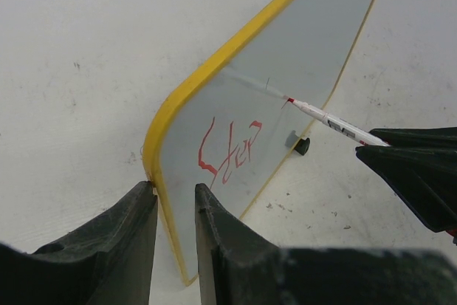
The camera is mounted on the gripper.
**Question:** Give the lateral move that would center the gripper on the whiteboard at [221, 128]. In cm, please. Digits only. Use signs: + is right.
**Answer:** 2.5

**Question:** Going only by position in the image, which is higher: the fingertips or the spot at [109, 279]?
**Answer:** the fingertips

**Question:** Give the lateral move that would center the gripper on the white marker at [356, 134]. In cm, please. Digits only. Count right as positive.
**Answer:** 14.2

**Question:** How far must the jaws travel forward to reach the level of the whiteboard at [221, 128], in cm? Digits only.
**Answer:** 3.9

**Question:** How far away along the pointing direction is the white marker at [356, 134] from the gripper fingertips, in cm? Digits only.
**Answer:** 9.3

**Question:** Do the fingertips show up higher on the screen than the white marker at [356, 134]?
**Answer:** no

